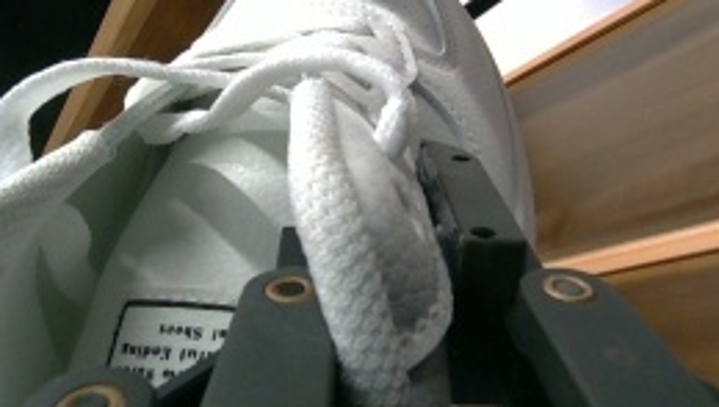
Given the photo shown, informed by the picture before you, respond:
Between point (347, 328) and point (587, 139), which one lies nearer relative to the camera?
point (347, 328)

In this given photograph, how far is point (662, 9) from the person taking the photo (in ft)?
1.083

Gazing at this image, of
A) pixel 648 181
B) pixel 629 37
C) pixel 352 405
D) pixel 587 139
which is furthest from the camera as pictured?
pixel 629 37

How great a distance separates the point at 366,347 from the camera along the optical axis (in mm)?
69

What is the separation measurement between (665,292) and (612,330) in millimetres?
423

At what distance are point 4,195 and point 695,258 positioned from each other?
46.8 cm

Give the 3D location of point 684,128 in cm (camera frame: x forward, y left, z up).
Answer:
(22.0, -11.8, 2.7)

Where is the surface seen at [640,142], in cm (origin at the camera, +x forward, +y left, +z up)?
(23.5, -10.9, 2.4)

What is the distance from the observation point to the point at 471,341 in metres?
0.085

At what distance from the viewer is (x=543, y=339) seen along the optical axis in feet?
0.227

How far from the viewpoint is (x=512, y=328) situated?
0.260 feet

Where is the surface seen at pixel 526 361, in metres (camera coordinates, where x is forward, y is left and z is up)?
(0.076, -0.021, -0.019)

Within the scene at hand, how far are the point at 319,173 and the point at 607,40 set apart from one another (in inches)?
12.87

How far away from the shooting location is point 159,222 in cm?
14.1

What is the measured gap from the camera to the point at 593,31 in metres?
0.376

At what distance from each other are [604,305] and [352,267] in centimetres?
3.1

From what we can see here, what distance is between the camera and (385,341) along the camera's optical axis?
0.231 ft

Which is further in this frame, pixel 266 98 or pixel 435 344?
pixel 266 98

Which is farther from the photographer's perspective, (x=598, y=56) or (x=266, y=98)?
(x=598, y=56)

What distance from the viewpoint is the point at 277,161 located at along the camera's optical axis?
137 millimetres

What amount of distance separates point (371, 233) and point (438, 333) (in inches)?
0.60

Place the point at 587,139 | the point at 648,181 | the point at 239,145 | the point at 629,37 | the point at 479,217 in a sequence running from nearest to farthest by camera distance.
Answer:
the point at 479,217, the point at 239,145, the point at 648,181, the point at 587,139, the point at 629,37

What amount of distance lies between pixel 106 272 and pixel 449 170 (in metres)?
0.081
